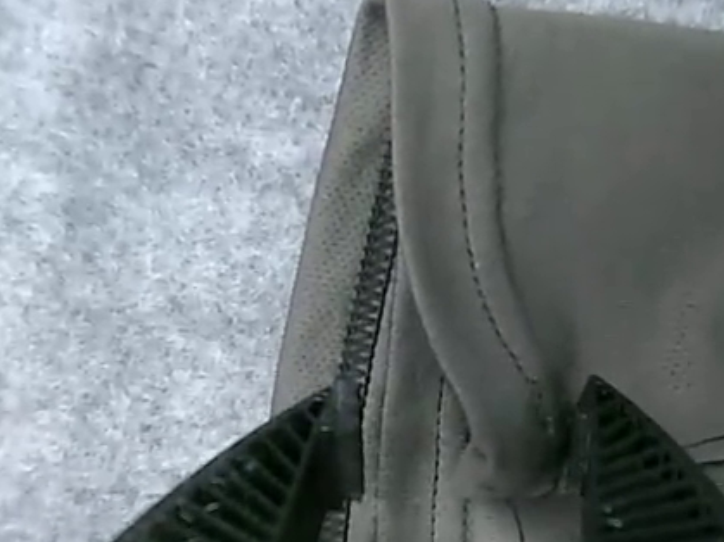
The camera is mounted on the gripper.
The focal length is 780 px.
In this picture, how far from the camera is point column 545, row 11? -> approx. 13.4 centimeters
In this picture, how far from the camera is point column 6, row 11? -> approx. 14.3 centimeters
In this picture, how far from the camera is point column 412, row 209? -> approx. 12.9 centimeters
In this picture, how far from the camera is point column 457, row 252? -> approx. 13.1 centimeters
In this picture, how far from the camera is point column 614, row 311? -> approx. 13.7 centimeters
